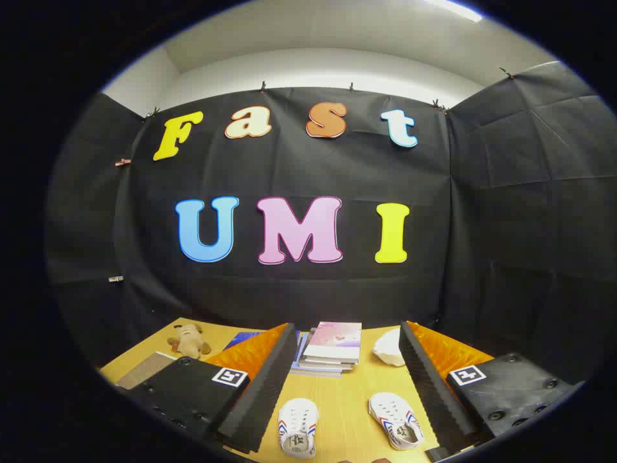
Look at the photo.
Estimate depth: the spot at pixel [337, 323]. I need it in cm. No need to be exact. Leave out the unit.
68
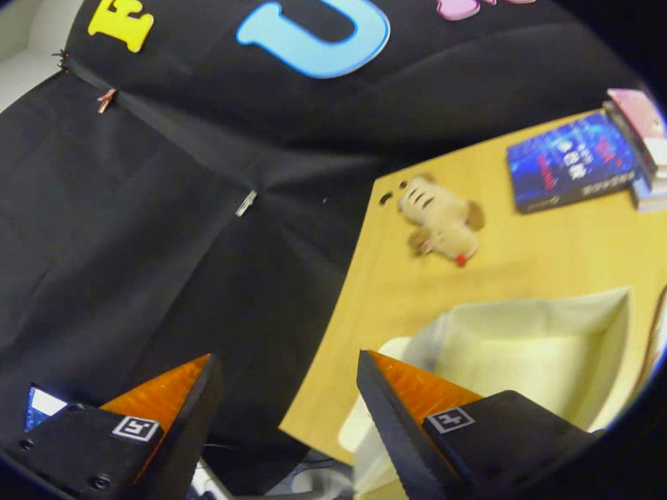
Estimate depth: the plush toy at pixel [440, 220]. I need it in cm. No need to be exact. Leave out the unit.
49
